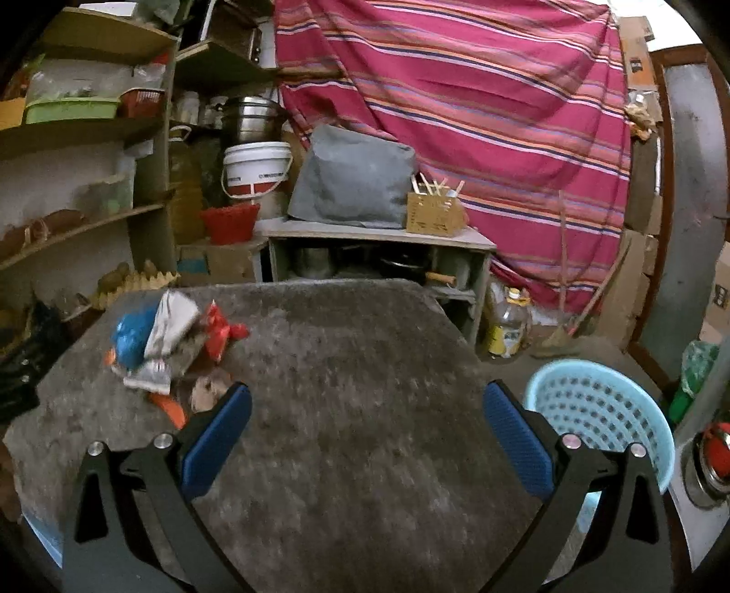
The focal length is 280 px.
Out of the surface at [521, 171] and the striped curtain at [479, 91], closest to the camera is the striped curtain at [479, 91].
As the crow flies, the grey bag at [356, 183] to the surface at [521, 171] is 79.2 cm.
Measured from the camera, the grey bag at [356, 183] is 90.0 cm away.
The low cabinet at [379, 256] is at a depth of 100.5 cm.
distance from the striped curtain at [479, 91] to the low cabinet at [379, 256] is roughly 89.2 cm
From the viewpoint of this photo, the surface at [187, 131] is 82.7 cm away.
